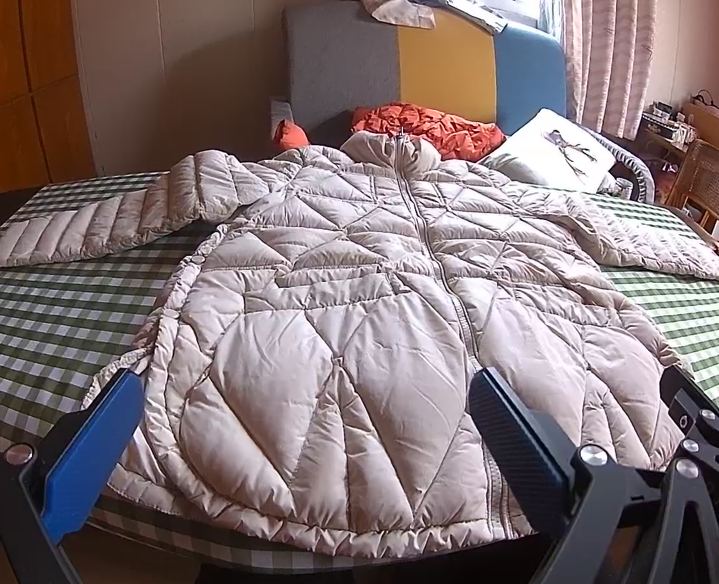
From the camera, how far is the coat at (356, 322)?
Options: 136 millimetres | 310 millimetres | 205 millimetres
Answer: 310 millimetres
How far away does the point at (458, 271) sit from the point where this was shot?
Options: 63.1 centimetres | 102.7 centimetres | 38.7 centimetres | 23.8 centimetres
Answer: 38.7 centimetres
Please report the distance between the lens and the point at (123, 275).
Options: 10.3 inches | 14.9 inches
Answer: 14.9 inches
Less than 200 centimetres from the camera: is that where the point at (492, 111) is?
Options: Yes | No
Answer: Yes
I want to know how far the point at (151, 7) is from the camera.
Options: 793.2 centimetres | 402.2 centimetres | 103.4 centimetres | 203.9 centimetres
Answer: 103.4 centimetres
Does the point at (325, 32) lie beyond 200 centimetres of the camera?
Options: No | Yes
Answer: No
